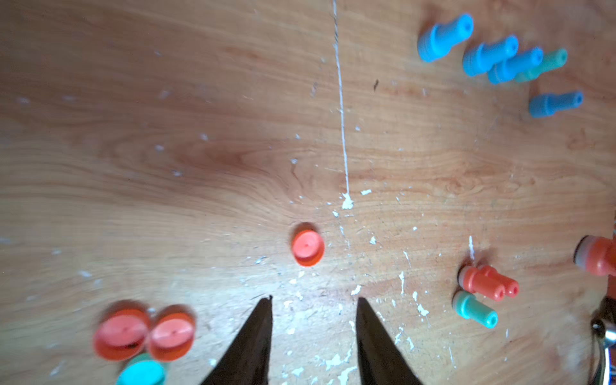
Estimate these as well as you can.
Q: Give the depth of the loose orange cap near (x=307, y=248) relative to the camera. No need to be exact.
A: 175 mm
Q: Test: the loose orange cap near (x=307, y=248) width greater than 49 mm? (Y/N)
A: N
